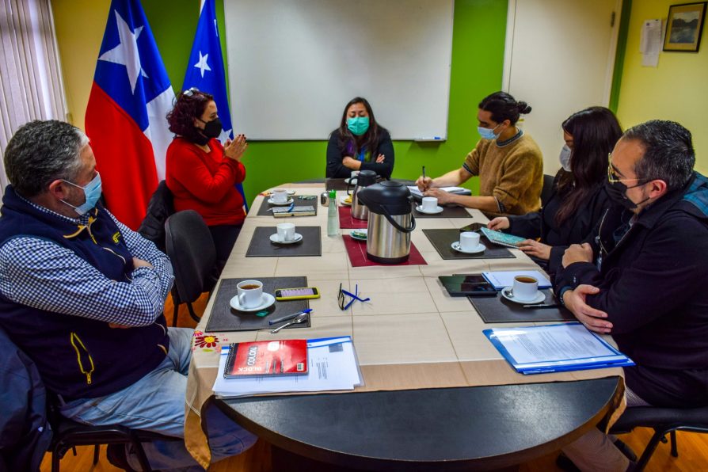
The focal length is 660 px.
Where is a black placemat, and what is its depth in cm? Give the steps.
Position in the image: (250, 319)
Edges: (209, 317), (306, 300)
Size in pixels = sqrt((306 - 209)^2 + (317 - 300)^2) = 98 px
Actual size: about 33.7 cm
Depth = focal length * actual size / size in pixels = 660 * 33.7 / 98 = 227.0 cm
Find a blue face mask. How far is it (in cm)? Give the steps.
Position in the image: (89, 194)
Edges: (77, 212), (100, 174)
Size in pixels = sqrt((100 - 77)^2 + (212 - 174)^2) = 44 px
Actual size: about 15.1 cm
Depth = focal length * actual size / size in pixels = 660 * 15.1 / 44 = 226.5 cm
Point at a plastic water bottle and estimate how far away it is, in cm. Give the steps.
Position in the image: (333, 215)
Edges: (332, 190), (333, 235)
Size in pixels = sqrt((333 - 332)^2 + (235 - 190)^2) = 45 px
Actual size: about 21.0 cm
Depth = focal length * actual size / size in pixels = 660 * 21.0 / 45 = 308.0 cm
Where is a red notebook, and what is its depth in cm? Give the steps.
Position in the image: (267, 358)
Edges: (226, 362), (306, 355)
Size in pixels = sqrt((306 - 226)^2 + (362 - 355)^2) = 80 px
Actual size: about 24.0 cm
Depth = focal length * actual size / size in pixels = 660 * 24.0 / 80 = 198.0 cm
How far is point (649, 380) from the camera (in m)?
2.20
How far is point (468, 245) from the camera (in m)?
2.81
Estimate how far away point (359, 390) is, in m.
1.86
